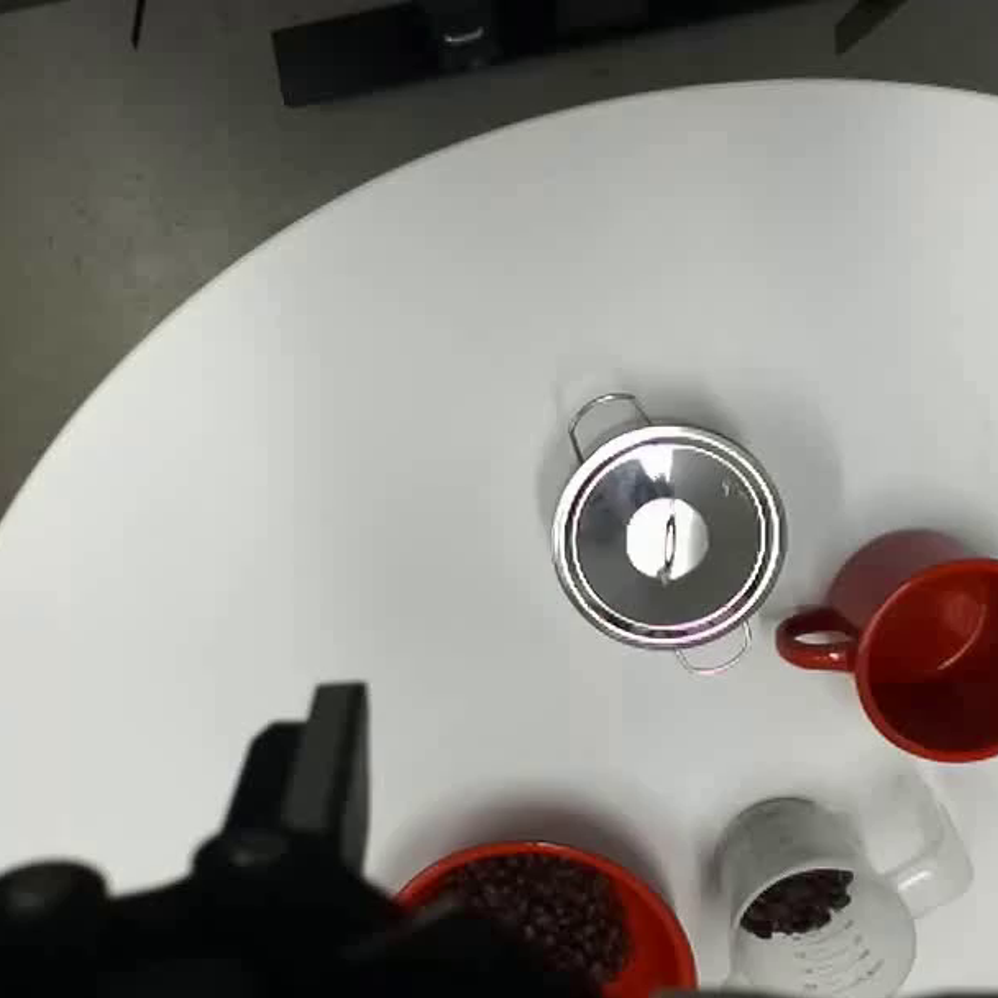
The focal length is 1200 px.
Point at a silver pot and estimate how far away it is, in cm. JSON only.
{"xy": [665, 519], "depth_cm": 52.3}
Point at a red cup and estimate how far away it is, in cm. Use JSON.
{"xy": [957, 650], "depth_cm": 59.1}
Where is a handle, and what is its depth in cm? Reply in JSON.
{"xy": [818, 654], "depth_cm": 54.1}
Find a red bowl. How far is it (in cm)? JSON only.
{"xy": [657, 962], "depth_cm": 63.2}
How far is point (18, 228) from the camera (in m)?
1.37
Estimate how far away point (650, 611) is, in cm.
53.5
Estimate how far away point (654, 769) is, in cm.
63.0
